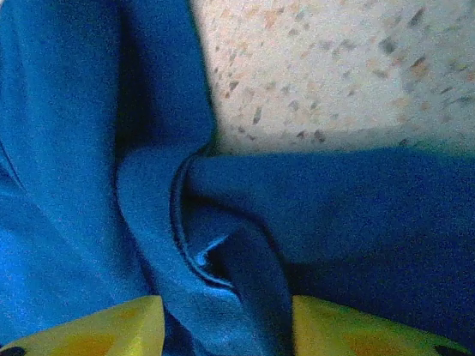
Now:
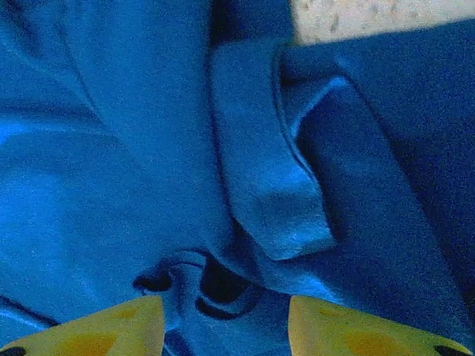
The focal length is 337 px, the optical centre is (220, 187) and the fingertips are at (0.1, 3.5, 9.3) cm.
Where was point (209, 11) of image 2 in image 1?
[113, 124]
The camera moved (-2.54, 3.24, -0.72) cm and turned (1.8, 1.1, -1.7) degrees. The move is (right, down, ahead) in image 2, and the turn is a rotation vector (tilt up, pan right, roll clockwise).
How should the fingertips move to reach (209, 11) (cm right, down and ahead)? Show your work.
Match in image 1: (113, 124)
Lens distortion: small
Without the rotation = (113, 124) rotated by (-1.8, -1.1, 1.7) degrees = (108, 131)
Shift in y = 131 - 11 = 120 px
Pixels from centre = 131 - 187 = -56 px
Depth = (focal length · move down - pixels from centre · move ahead) / shift = (337 · 3.24 - (-56) · (-0.72)) / 120 = (1091.88 - 40.32) / 120 = 1051.56 / 120 = 8.8 cm
Right of the camera = (x - centre x) · depth / focal length = (209 - 220) · 8.8 / 337 = -0.3 cm
Down from the camera = (y - centre y) · depth / focal length = (11 - 187) · 8.8 / 337 = -4.6 cm
From the fingertips = (right, down, depth) - fingertips = (-0.3, -4.6, 8.8) - (0.1, 3.5, 9.3) = (-0.4, -8.1, -0.5) cm
Would closing now pinch that exact spot? no
